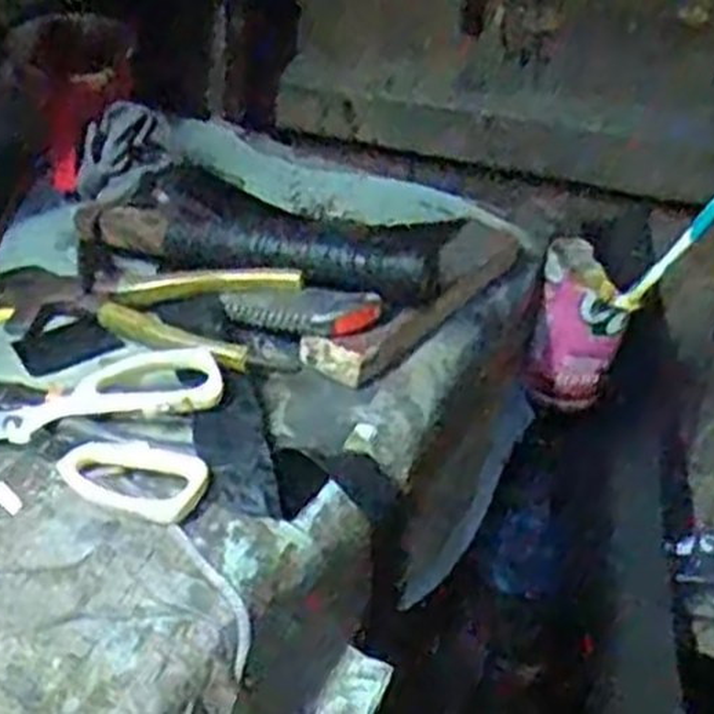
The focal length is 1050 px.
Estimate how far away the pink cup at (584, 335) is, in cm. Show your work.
Opposite edges: (589, 241), (560, 410)
True span ≈ 11.9 cm
Apparent span = sqrt((589 - 560)^2 + (410 - 241)^2) = 171 px
Distance = focal length * true span / apparent span = 1050 * 11.9 / 171 = 73.1 cm
